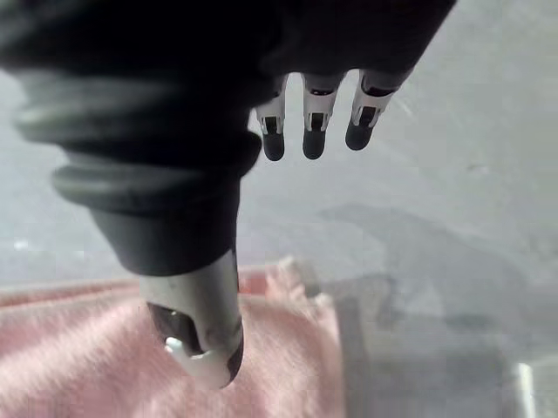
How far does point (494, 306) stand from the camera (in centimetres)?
26.2

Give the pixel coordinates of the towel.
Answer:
(105, 356)

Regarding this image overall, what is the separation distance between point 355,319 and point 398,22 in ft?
0.715

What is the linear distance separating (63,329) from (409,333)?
0.274m

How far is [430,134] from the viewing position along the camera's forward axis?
300 mm

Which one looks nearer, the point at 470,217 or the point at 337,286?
the point at 337,286

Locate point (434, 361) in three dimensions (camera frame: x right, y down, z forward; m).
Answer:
(0.146, 0.129, 0.235)

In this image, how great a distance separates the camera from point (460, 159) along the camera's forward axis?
11.82 inches

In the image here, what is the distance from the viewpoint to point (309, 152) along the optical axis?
0.184 meters

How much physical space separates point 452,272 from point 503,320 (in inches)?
2.80

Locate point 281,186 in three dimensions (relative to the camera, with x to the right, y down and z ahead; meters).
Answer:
(0.009, -0.029, 0.244)

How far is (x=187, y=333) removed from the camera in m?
0.063

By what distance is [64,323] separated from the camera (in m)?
0.182

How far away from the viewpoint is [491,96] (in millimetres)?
340

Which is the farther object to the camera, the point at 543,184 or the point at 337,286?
the point at 543,184

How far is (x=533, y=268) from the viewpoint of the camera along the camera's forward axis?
284 millimetres

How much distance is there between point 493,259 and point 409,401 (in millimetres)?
170
